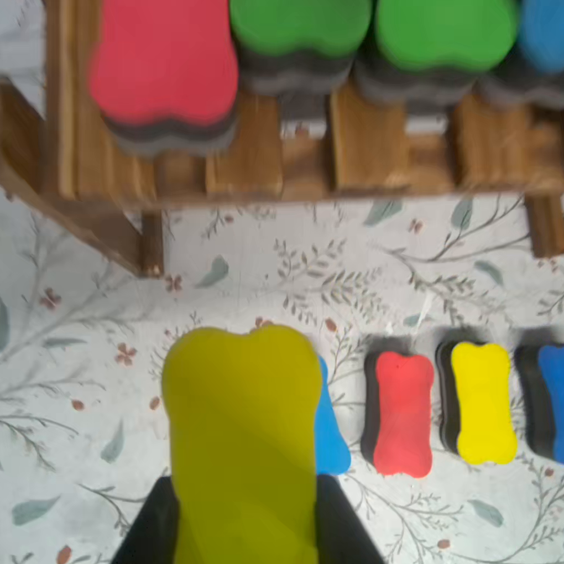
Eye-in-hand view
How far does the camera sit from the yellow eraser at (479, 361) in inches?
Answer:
9.3
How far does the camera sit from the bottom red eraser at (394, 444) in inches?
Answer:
8.9
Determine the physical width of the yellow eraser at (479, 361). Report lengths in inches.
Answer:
1.3
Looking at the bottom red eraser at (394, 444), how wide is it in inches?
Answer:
1.5
